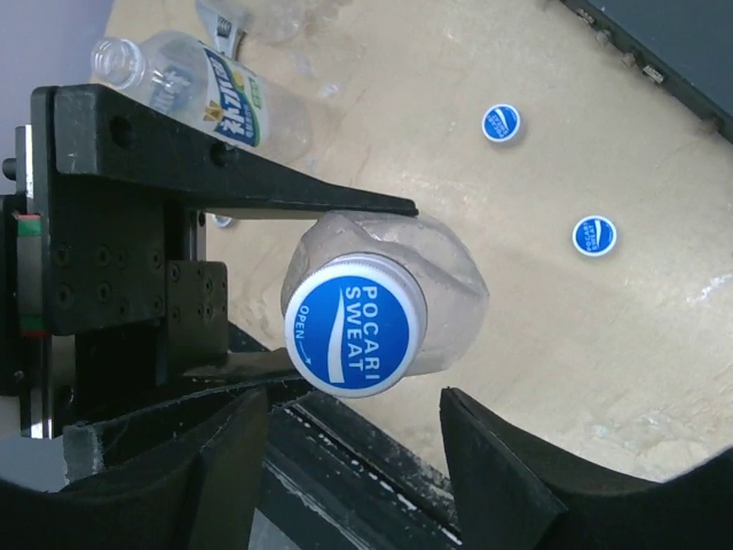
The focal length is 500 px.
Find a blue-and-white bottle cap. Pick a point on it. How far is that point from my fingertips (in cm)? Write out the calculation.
Where the fingertips would meet: at (353, 404), depth ≈ 14.6 cm
Blue-and-white bottle cap: at (357, 306), depth ≈ 10.2 cm
Ahead = object depth - fingertip depth = 10.2 - 14.6 = -4.4 cm
Right of the fingertips ≈ 0.2 cm
Down from the fingertips ≈ -3.1 cm
Distance = √(ahead² + right² + down²) = √((-4.4)² + 0.2² + (-3.1)²) = 5.4 cm
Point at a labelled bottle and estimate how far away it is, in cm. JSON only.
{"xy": [168, 73], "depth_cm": 32.2}
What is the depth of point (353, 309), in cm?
10.2
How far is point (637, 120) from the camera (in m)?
0.350
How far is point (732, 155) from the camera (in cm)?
32.6
